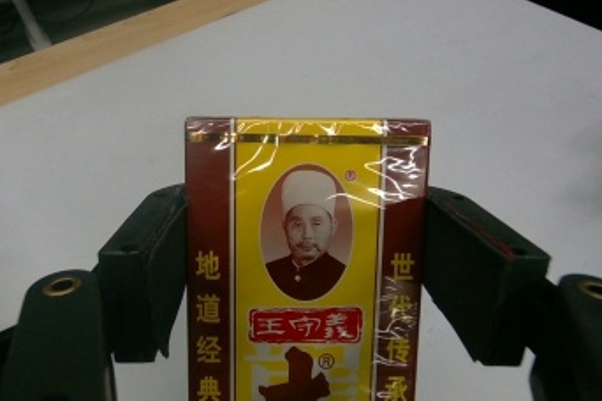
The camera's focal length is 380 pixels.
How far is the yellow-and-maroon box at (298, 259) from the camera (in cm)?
8.8
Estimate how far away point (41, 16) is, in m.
1.45
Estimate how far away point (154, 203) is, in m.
0.09
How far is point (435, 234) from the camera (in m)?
0.08
